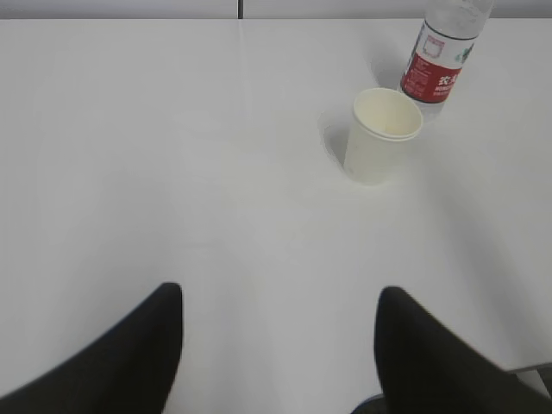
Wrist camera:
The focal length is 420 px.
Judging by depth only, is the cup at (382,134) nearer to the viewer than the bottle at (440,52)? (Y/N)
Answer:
Y.
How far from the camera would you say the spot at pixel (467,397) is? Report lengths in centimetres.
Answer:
7.1 cm.
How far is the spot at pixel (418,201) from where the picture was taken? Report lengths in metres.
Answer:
0.460 m.
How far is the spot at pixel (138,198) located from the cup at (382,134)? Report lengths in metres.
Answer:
0.248 m.
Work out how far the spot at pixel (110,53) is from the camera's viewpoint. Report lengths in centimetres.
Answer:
58.6 cm.
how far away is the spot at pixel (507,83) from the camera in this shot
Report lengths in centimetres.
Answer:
62.7 cm.
